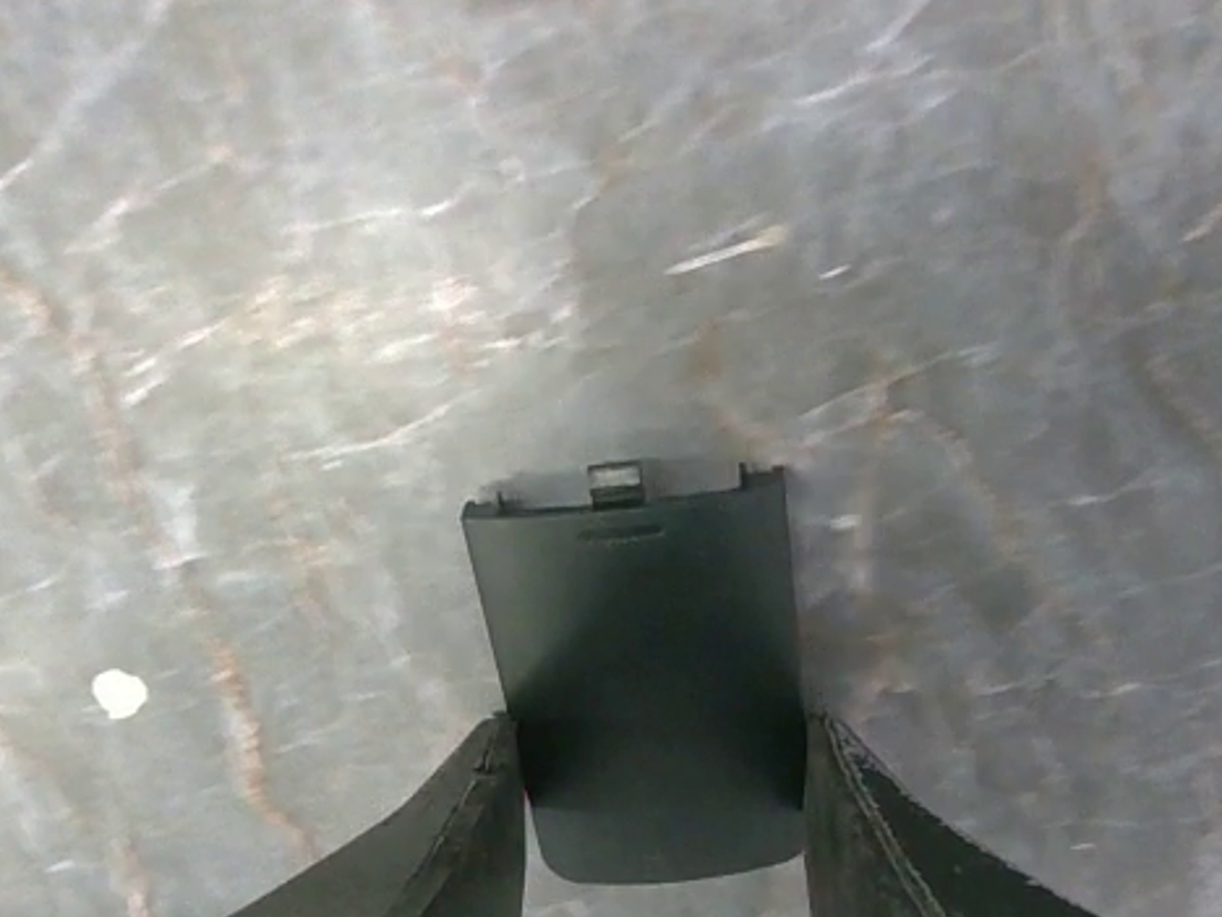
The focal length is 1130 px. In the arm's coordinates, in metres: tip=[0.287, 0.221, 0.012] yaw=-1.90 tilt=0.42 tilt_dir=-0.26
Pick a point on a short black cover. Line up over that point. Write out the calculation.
Short black cover: at (635, 649)
Where the gripper would land: (668, 741)
Gap right in the picture ≈ -0.004 m
Gap up in the picture ≈ 0.015 m
Picture right, in the arm's axes = (cos(yaw), sin(yaw)) = (cos(-1.90), sin(-1.90)) = (-0.323, -0.946)
Picture up, in the arm's axes = (-sin(yaw), cos(yaw)) = (0.946, -0.323)
Move = gap right · picture right + gap up · picture up = -0.004 · (-0.323, -0.946) + 0.015 · (0.946, -0.323) = (0.015, -0.001) m
New position = tip + move = (0.287, 0.221) + (0.015, -0.001) = (0.302, 0.220) m
Distance to move = √(0.015² + (-0.001)²) = 0.015 m
Lined up to begin with (within 0.02 m)? 0.015 < 0.02, so yes
